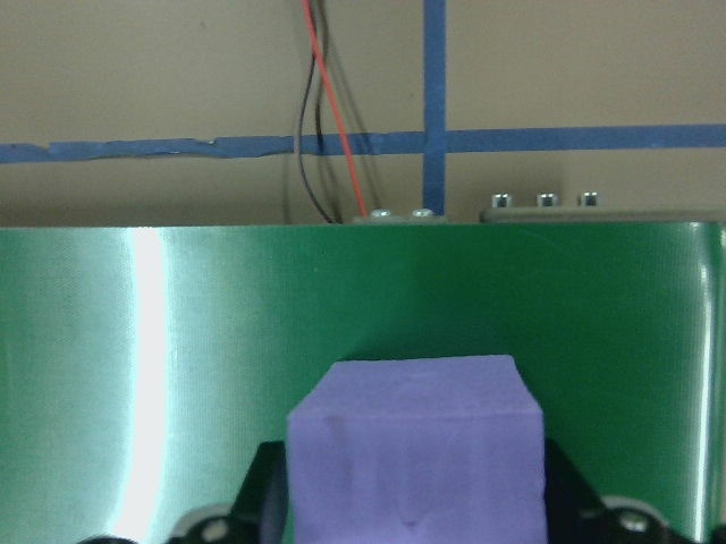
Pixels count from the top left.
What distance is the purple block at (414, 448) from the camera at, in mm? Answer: 132
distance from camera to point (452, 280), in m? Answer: 0.175
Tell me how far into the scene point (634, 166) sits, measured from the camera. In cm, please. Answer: 22.9
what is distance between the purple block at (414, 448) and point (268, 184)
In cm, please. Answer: 15.9
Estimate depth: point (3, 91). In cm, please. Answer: 26.9
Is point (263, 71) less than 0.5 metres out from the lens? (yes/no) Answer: yes
